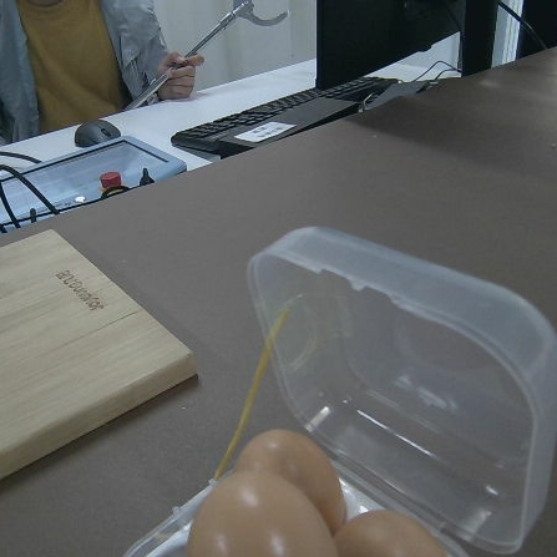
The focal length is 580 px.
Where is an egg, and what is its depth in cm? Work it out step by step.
Pixel: (261, 541)
Opposite edges: (190, 534), (329, 534)
Size in the image = 329 - 190 = 139 px
True size ≈ 3.6 cm
Depth = focal length × true size / size in the image = 580 × 3.6 / 139 = 15.0 cm
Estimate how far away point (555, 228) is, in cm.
44.0
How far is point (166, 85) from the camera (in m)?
1.32
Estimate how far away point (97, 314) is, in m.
0.39
